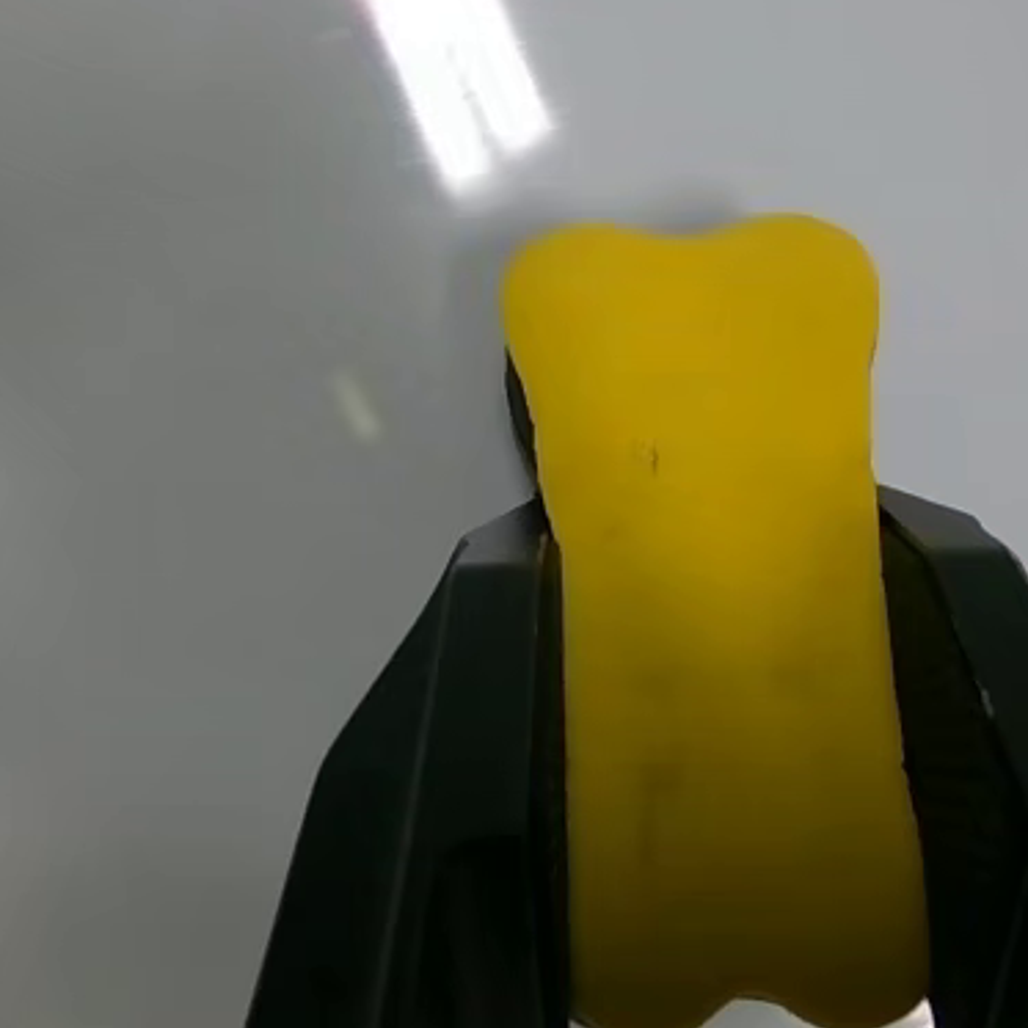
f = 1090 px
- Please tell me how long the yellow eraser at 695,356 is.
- I'd put the yellow eraser at 695,356 at 5.9 cm.
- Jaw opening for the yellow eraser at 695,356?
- About 2.4 cm, judging by the image.
